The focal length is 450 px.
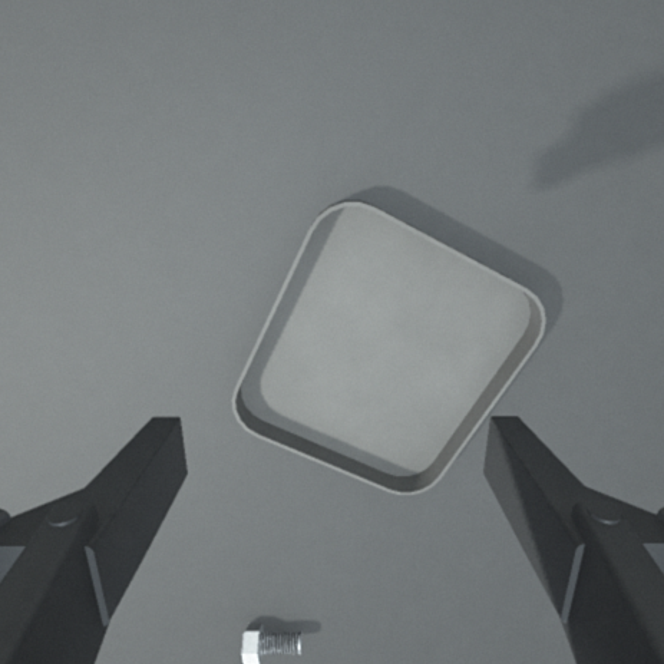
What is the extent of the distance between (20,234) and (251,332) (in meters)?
0.14

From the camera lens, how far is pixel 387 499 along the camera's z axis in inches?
12.36

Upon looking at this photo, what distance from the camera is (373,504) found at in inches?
12.42

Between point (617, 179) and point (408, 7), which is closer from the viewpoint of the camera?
point (408, 7)

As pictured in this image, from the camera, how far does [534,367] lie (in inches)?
10.87

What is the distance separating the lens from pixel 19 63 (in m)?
0.23

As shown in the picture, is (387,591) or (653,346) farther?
(387,591)

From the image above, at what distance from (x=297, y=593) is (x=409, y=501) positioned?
0.12 m

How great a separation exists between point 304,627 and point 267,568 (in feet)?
0.23

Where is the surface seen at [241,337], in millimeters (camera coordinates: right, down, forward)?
(-55, 4, 273)

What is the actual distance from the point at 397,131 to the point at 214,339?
0.16m

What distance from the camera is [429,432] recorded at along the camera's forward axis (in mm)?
290

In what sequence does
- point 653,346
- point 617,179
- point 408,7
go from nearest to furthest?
point 408,7 → point 617,179 → point 653,346

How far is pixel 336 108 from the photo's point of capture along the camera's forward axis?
0.23m

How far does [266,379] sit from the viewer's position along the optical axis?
0.917ft

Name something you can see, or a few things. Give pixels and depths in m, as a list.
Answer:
- bolt (267,644): 0.345 m
- tray (385,350): 0.271 m

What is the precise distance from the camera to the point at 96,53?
22.3 centimetres

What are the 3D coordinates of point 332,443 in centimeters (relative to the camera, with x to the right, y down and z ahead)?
(0.0, 7.5, 29.5)
